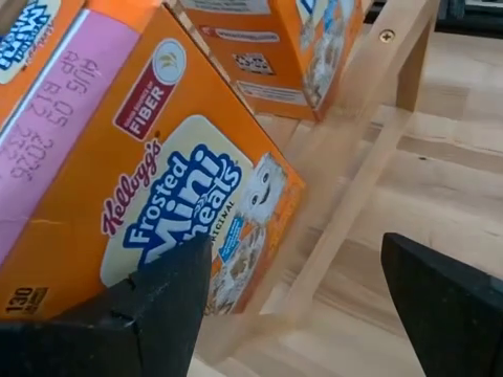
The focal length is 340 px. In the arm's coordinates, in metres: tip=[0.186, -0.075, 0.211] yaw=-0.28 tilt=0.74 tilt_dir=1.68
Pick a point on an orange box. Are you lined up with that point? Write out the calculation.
Orange box: at (279, 41)
Going straight down, the gripper lands at: (361, 281)
Offset right in the image ≈ -0.004 m
Offset up in the image ≈ 0.074 m
Image right, in the arm's axes = (cos(yaw), sin(yaw)) = (cos(-0.28), sin(-0.28)) = (0.961, -0.276)
Image up, in the arm's axes = (-sin(yaw), cos(yaw)) = (0.276, 0.961)
Move = offset right × image right + offset up × image up = -0.004 × (0.961, -0.276) + 0.074 × (0.276, 0.961) = (0.017, 0.072) m
Target = tip + move = (0.186, -0.075) + (0.017, 0.072) = (0.203, -0.003) m
Distance to move = √(0.017² + 0.072²) = 0.074 m
Lined up (within 0.02 m)? 0.074 ≥ 0.02, so no
